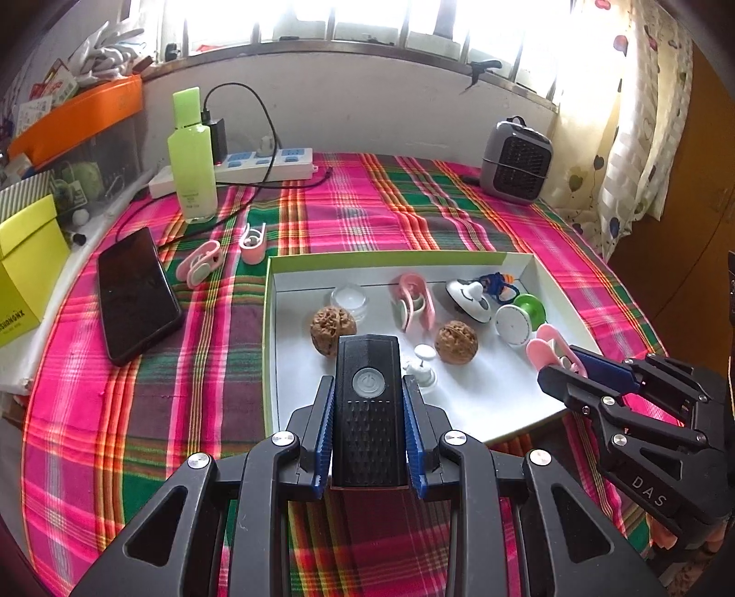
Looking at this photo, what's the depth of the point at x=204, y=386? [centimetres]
15.6
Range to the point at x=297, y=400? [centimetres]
16.0
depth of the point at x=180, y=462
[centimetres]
12.3
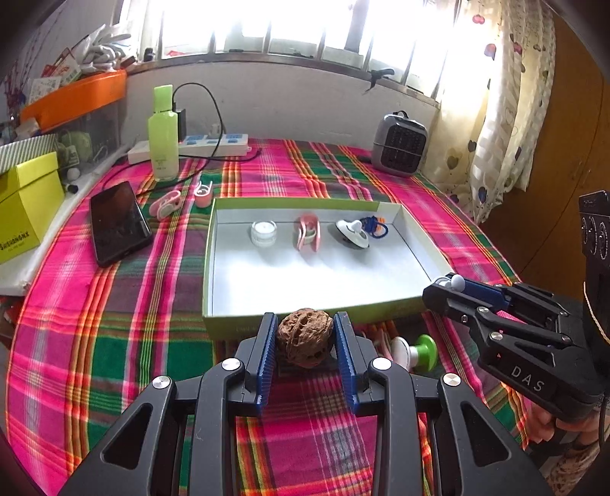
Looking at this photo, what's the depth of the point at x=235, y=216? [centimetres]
25.3
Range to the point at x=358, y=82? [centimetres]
50.2
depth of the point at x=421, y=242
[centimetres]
26.3
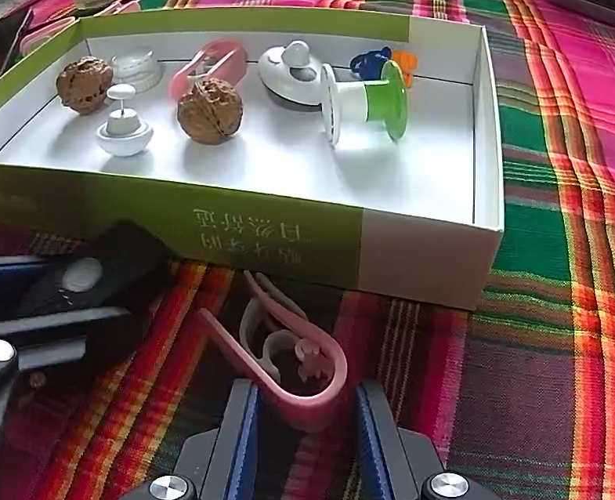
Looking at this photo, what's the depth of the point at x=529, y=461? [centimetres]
11.1
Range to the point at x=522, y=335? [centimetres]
13.7
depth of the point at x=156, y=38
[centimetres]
25.7
